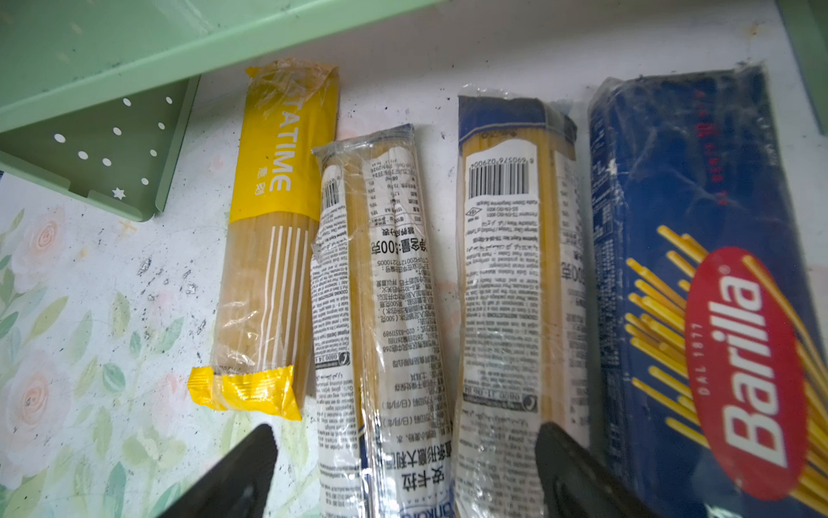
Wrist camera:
Input: Euclidean distance, fingertips → the yellow bag at pixel 277,225?
Output: roughly 16.1 centimetres
Input: In which direction and by how much should the end effector translate sideways to align with the Barilla box at pixel 699,268?
Output: right 12.2 centimetres
Input: From where this photo was taken, how far away is the Barilla box at pixel 699,268?
Output: roughly 11.8 centimetres
